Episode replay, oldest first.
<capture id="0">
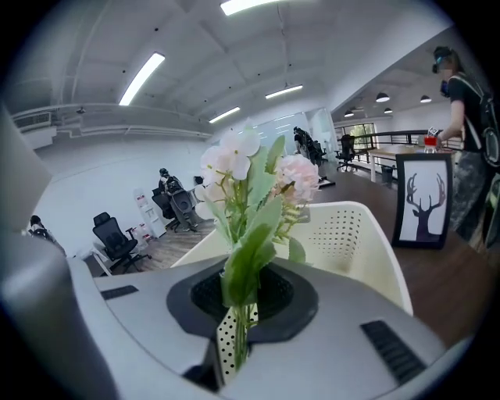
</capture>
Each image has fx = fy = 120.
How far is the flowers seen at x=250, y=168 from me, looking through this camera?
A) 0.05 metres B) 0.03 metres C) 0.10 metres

C

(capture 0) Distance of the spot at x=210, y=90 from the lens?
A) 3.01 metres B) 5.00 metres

A

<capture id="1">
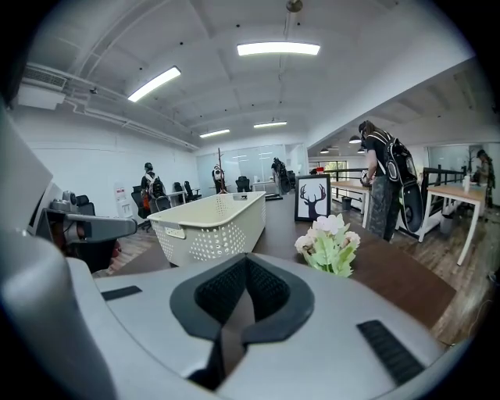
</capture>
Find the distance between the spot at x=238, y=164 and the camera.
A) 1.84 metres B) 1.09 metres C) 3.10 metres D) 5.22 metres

D

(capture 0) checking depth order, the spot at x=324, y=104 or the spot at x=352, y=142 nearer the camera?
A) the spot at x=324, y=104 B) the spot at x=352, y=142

B

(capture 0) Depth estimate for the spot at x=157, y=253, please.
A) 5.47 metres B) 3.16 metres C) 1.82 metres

C

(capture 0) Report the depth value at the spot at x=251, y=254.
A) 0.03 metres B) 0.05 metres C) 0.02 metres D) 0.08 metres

D

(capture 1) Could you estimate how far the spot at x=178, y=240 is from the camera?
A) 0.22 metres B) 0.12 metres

A

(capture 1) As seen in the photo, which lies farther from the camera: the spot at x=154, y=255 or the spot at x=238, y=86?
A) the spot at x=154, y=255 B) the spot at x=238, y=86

B

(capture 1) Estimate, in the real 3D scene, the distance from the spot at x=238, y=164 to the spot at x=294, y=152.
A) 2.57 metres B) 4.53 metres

A

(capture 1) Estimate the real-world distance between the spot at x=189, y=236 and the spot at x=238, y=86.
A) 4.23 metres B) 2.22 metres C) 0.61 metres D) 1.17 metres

A

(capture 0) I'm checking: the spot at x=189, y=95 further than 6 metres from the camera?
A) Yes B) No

B

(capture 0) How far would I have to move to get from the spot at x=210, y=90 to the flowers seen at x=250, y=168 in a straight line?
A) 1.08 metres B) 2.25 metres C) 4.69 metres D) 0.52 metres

C

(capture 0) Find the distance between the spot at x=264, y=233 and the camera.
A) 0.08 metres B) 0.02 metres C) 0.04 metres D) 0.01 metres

A

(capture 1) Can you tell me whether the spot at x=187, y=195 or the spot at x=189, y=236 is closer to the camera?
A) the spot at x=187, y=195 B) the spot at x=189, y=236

B

